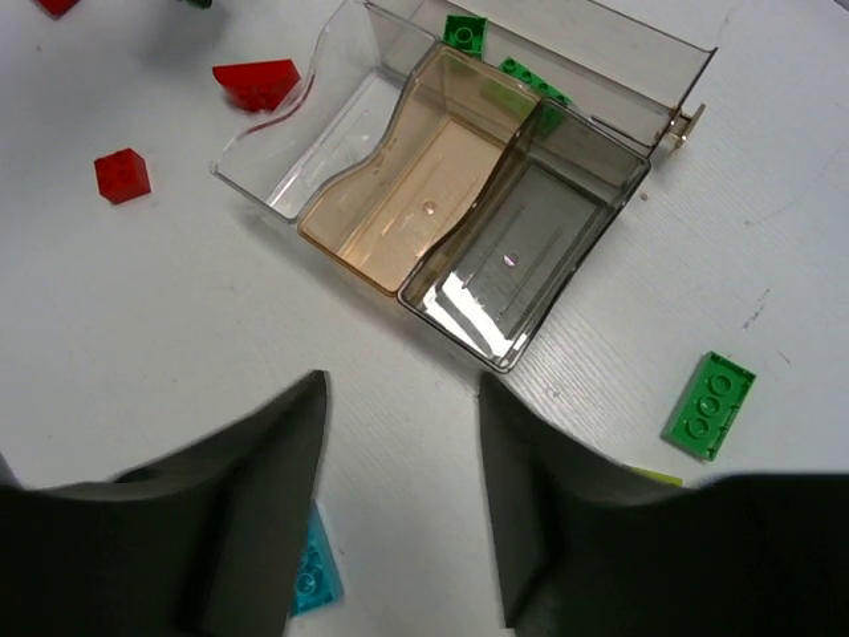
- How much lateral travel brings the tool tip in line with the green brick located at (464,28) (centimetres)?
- Just about 3.4 cm right.
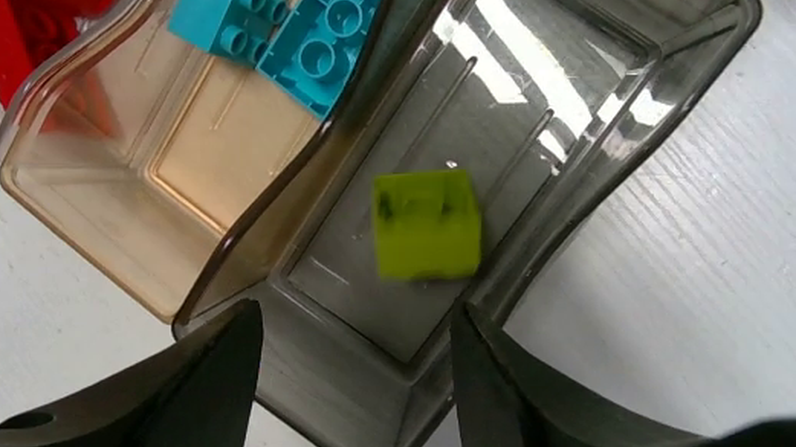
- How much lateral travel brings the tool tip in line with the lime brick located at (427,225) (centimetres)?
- Just about 2.1 cm right.
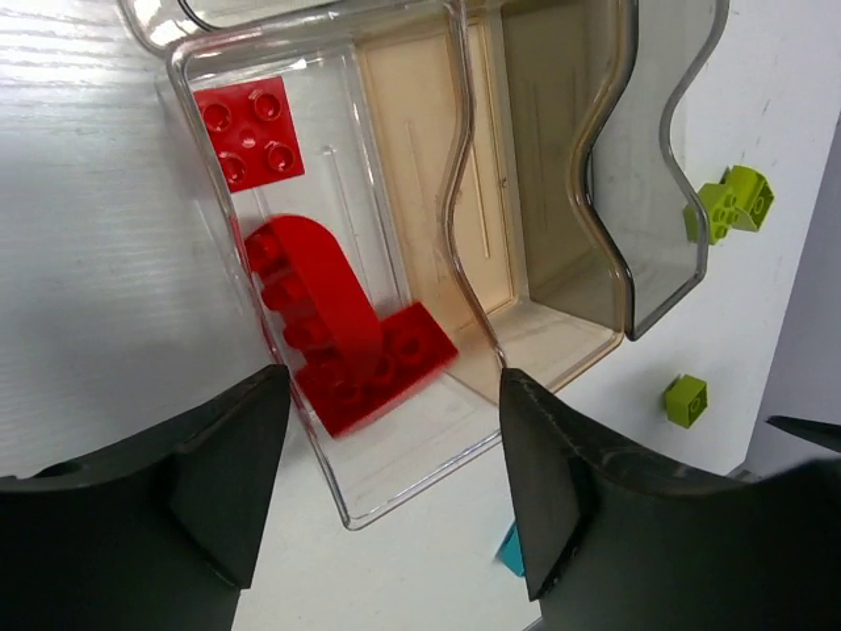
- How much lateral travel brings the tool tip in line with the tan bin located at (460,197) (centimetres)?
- Just about 2.9 cm right.
